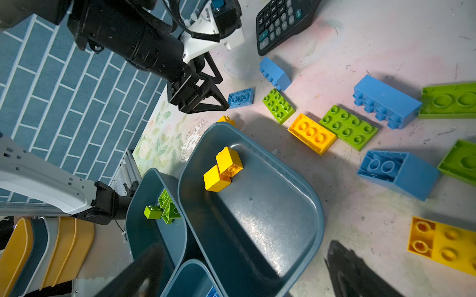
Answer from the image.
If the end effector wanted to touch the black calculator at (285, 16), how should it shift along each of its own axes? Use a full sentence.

Go 8.9 cm to the right, 16.5 cm up and 33.7 cm forward.

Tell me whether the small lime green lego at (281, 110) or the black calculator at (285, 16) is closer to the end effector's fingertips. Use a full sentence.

The jaws are nearer to one of the small lime green lego at (281, 110) and the black calculator at (285, 16), namely the small lime green lego.

